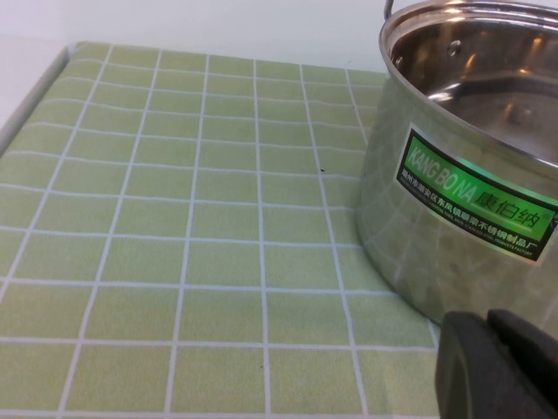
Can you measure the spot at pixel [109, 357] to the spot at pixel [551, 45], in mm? Roughly 370 millimeters.
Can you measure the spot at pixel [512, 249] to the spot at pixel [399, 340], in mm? Roughly 80 millimeters.
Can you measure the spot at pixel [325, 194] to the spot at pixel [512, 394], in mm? Roughly 329 millimeters.
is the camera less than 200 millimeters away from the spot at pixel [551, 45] No.
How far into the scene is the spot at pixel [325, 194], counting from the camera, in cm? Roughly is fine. Roughly 40 centimeters.
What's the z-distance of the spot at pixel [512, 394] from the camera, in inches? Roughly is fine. Roughly 3 inches.
